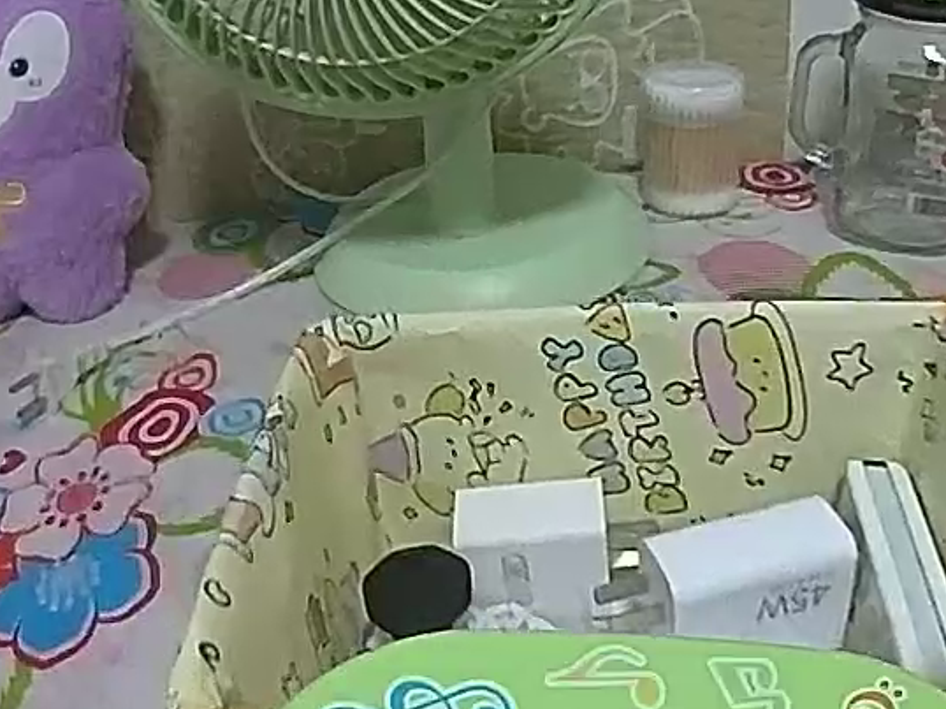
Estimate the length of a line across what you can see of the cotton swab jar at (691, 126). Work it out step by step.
True span ≈ 8.7 cm
Edge pixels: (691, 62), (691, 219)
Apparent span = 219 - 62 = 157 px
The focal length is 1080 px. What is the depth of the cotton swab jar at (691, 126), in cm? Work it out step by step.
Distance from the camera = focal length * true span / apparent span = 1080 * 8.7 / 157 = 59.8 cm
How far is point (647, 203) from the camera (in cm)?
59.1
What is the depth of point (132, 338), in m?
0.495
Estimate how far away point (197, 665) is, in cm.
20.1
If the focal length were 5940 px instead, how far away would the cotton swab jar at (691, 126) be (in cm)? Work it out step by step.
Distance from the camera = focal length * true span / apparent span = 5940 * 8.7 / 157 = 329.2 cm
